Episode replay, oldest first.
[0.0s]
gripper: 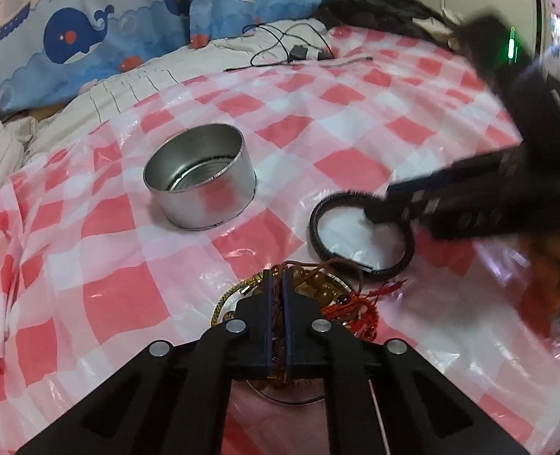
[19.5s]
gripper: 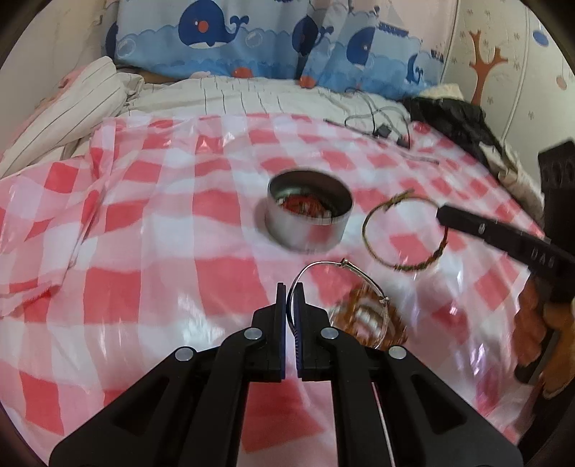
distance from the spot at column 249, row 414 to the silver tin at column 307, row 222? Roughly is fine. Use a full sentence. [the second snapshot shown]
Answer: In the real scene, the spot at column 249, row 414 and the silver tin at column 307, row 222 are separated by 17 centimetres, point to point.
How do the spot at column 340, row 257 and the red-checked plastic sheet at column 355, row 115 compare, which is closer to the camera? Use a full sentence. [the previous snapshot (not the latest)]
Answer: Comparing the spot at column 340, row 257 with the red-checked plastic sheet at column 355, row 115, the nearer to the camera is the spot at column 340, row 257.
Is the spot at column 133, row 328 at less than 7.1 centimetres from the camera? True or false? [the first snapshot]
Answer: False
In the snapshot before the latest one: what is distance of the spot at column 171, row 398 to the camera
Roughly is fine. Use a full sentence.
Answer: The z-distance from the camera to the spot at column 171, row 398 is 5 centimetres.
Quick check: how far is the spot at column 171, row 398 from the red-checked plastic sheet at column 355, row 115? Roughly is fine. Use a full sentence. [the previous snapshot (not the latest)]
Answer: The red-checked plastic sheet at column 355, row 115 lies at a distance from the spot at column 171, row 398 of about 30 centimetres.
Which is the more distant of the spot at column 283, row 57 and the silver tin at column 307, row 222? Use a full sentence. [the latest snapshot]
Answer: Of the spot at column 283, row 57 and the silver tin at column 307, row 222, the one farther from the camera is the spot at column 283, row 57.
